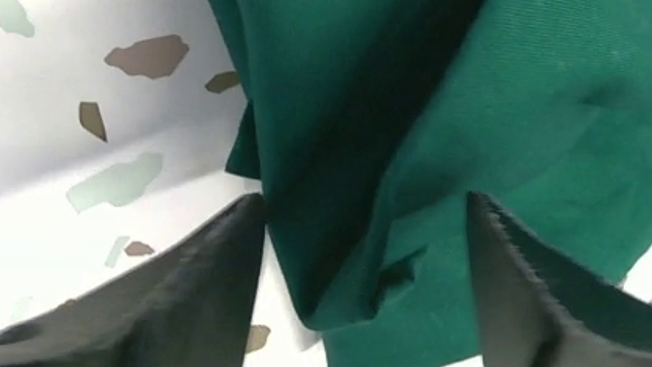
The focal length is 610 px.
**Where is the cloth at pixel (547,0) left-right relative to the gripper fingers, and how far? Reply in plain English.**
Roughly 42 mm to the right for the cloth at pixel (547,0).

**How far forward must the end effector still travel before its fingertips draw level with the cloth at pixel (547,0)? Answer in a sentence.**
That'd be 29 mm.

